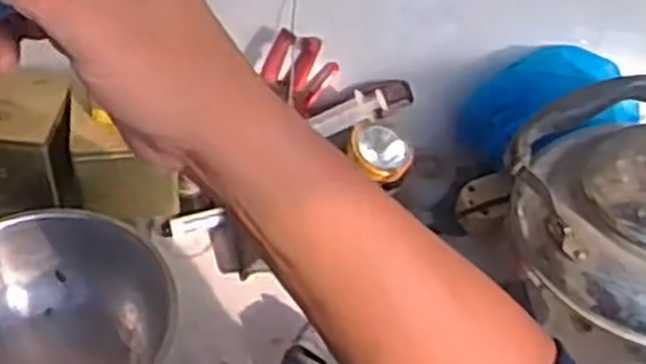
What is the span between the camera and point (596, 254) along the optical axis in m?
0.652

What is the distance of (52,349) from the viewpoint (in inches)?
29.26

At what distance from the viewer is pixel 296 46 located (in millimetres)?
824

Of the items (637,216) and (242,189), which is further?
(637,216)

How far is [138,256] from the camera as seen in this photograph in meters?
0.721

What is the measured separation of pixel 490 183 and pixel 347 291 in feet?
1.538

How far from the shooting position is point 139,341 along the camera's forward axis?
742 mm

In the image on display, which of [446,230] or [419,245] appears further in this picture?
[446,230]

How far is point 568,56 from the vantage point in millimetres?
821

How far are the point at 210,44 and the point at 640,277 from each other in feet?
1.424

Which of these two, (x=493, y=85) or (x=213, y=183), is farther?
(x=493, y=85)

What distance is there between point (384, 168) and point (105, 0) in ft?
1.772

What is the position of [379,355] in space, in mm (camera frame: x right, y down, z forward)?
(24, 74, 390)

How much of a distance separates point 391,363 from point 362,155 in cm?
42.6

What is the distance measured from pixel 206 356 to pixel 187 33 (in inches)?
18.67

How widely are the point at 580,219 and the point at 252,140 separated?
39.0 cm

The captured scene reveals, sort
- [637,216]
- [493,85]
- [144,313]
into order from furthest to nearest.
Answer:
[493,85] > [144,313] > [637,216]

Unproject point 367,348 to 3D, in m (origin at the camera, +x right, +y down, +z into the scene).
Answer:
(0.019, 0.071, 0.391)

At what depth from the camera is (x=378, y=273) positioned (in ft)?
1.223

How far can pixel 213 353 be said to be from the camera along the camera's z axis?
0.743 m

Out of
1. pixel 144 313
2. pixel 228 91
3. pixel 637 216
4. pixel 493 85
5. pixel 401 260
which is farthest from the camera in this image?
pixel 493 85

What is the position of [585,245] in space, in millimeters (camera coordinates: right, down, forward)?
(189, 45, 655)

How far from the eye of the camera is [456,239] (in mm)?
869
